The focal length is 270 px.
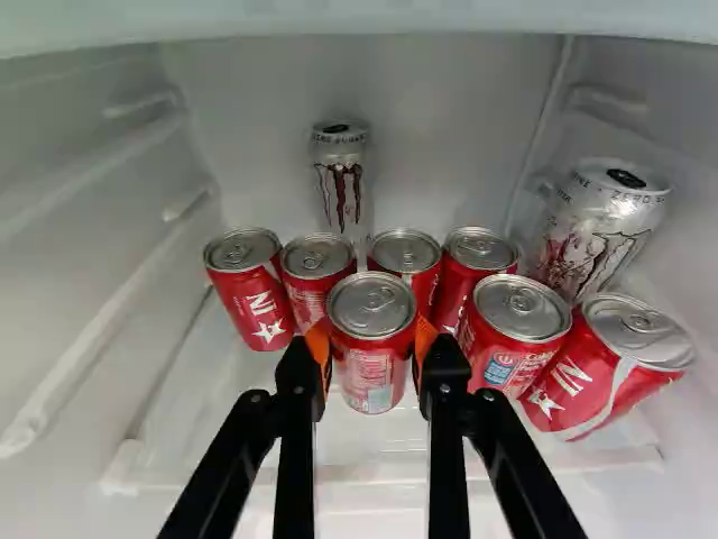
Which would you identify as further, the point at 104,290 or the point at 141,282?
the point at 141,282

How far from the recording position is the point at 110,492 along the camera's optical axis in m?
0.170

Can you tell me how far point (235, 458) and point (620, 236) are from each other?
0.237m

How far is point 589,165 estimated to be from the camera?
0.180 metres

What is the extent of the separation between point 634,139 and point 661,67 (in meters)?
0.048

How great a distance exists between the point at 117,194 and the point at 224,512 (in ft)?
0.713

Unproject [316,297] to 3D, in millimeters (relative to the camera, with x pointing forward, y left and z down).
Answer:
(185, 36, 11)

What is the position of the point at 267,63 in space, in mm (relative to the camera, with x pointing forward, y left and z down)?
(260, 100, -213)

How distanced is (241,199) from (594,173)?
345mm

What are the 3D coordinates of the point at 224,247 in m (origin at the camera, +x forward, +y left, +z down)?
(0.199, 0.107, -0.024)

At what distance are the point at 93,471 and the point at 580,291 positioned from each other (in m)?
0.351

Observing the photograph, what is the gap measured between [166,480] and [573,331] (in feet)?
0.940

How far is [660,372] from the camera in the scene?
0.129 meters

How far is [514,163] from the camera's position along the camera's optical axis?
324 mm

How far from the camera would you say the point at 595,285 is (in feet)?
0.621

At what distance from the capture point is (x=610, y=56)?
21.7cm

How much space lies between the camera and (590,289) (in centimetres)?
19.1

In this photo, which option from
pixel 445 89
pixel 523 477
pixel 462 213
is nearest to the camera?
pixel 523 477

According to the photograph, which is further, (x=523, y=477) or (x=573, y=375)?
(x=573, y=375)

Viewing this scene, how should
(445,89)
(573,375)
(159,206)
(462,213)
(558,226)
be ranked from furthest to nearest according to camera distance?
(462,213)
(445,89)
(159,206)
(558,226)
(573,375)

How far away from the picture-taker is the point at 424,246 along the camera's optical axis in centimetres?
20.5

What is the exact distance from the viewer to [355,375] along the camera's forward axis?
0.171 meters
